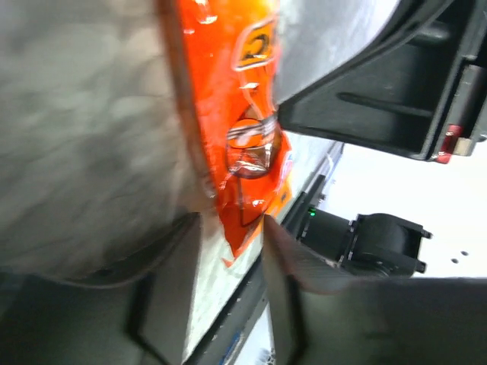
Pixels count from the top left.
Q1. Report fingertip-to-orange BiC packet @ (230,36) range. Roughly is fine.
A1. 3 in from the fingertips.

